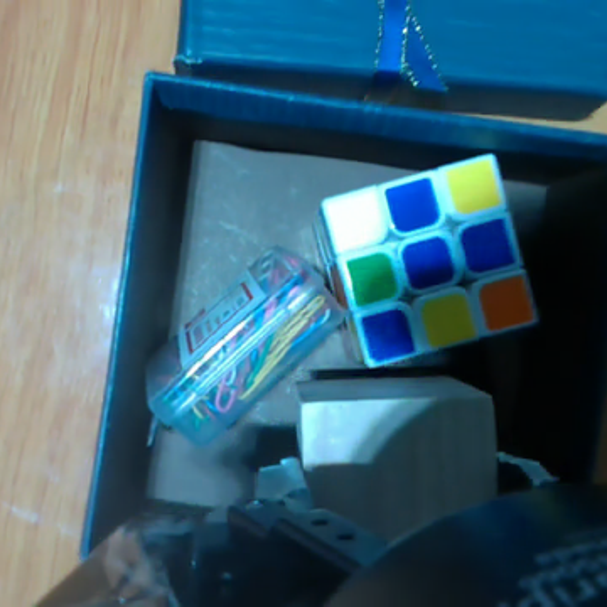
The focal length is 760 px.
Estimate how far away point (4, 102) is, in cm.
29.6
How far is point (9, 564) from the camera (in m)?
0.298
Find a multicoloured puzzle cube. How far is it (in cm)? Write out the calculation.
Location: (415, 236)
Endpoints: (334, 287), (515, 237)
Size in the image = sqrt((515 - 334)^2 + (287 - 237)^2) = 188 px
True size: about 5.7 cm
Distance from the camera = focal length * true size / size in the image = 760 * 5.7 / 188 = 23.0 cm
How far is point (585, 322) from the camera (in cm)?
23.9
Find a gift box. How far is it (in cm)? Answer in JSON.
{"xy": [513, 58], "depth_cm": 26.1}
